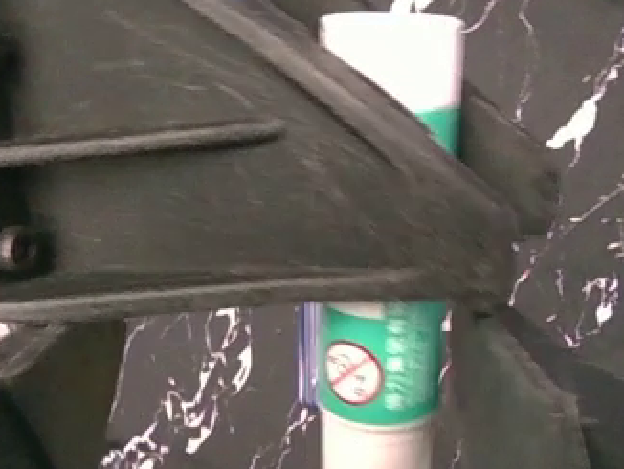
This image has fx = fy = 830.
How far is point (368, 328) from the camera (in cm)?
12.0
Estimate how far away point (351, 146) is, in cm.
10.7
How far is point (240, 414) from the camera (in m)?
0.475
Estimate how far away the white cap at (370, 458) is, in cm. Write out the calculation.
Physical span ≈ 1.8 cm
Opposite edges: (321, 455), (432, 462)
Span in the image = sqrt((432 - 321)^2 + (462 - 455)^2) = 111 px
Distance from the camera = focal length * physical span / span in the image = 830 * 1.8 / 111 = 13.5 cm
